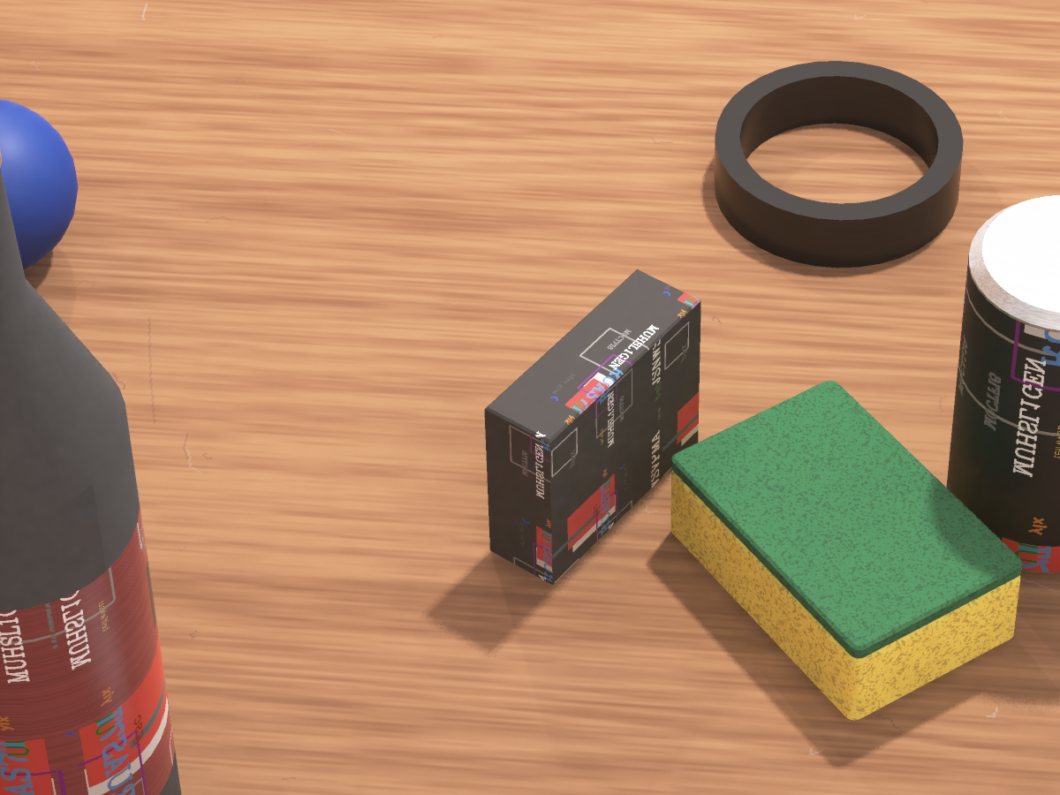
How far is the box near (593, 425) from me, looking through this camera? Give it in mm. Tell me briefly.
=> The depth at the box near (593, 425) is 1139 mm.
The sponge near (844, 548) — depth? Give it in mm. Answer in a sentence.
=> The estimated depth of the sponge near (844, 548) from the camera is 1125 mm.
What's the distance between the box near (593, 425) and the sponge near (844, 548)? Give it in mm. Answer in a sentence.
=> As the crow flies, the box near (593, 425) to the sponge near (844, 548) is 94 mm.
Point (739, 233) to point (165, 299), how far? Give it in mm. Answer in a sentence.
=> The vector from point (739, 233) to point (165, 299) has a length of 220 mm.
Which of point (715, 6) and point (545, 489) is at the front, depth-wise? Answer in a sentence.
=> Of point (715, 6) and point (545, 489), nearest the camera position is point (545, 489).
